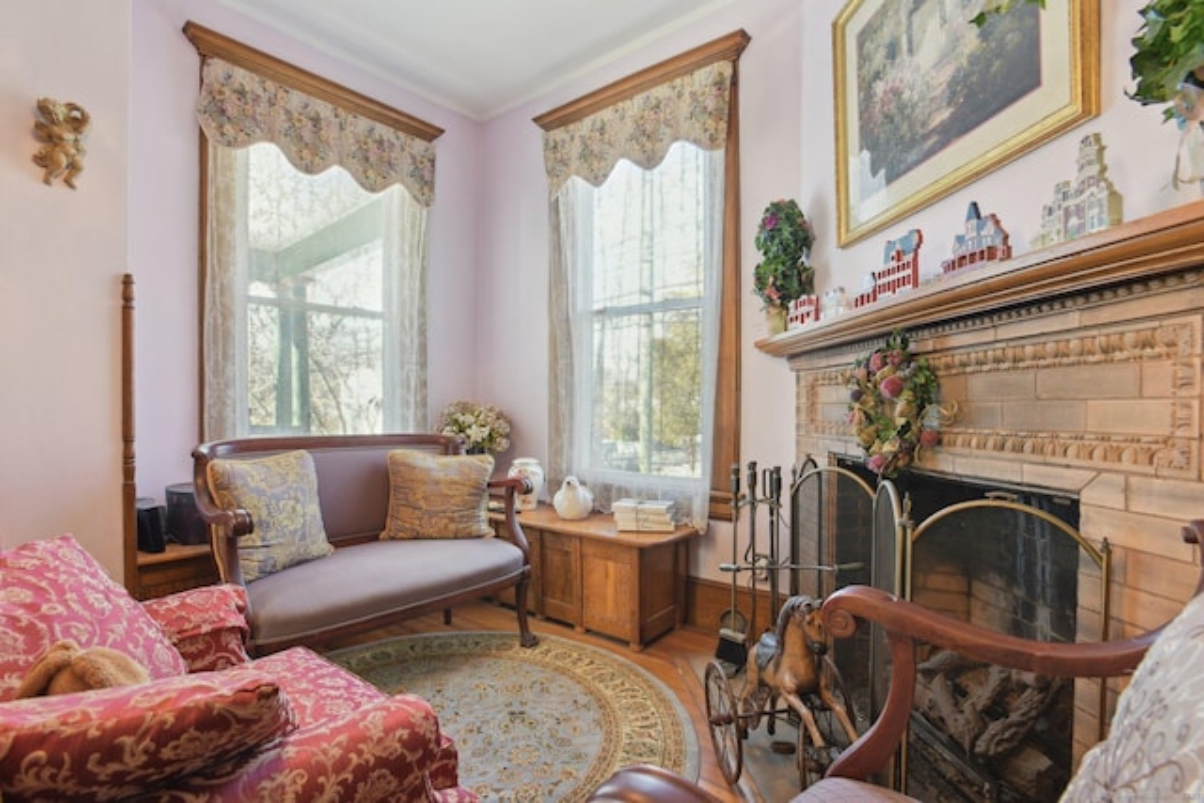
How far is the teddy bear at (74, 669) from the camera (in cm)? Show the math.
Edges: (15, 691), (150, 674)
True span ~ 18.5 cm
Span in the image = sqrt((150 - 15)**2 + (691 - 674)**2) = 136 px
Focal length ~ 580 px
Distance = focal length * true span / span in the image = 580 * 18.5 / 136 = 78.9 cm
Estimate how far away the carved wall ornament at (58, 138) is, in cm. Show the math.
Edges: (61, 101), (48, 186)
True span ~ 30.1 cm
Span in the image = sqrt((61 - 48)**2 + (186 - 101)**2) = 86 px
Distance = focal length * true span / span in the image = 580 * 30.1 / 86 = 203.0 cm
